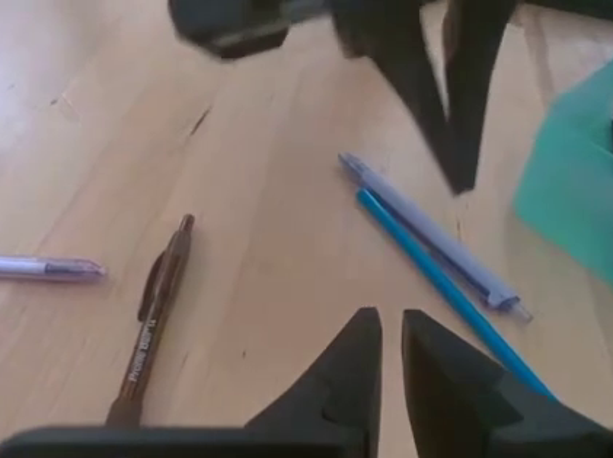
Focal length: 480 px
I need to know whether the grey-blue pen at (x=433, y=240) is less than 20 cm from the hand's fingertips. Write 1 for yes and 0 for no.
1
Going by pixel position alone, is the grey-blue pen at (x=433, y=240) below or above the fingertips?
above
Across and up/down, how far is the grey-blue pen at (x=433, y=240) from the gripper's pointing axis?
right: 4.1 cm and down: 2.4 cm
